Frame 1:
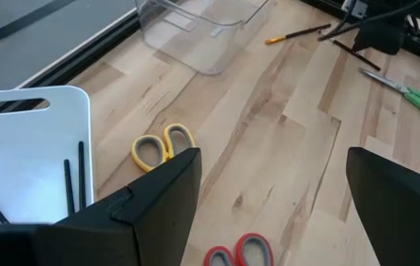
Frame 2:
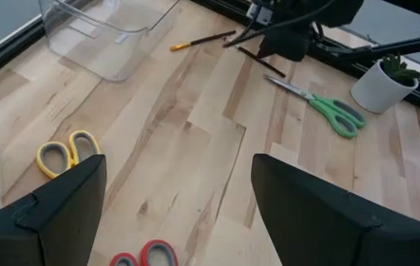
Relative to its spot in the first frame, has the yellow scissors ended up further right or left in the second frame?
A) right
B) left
B
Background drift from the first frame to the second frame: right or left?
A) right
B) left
B
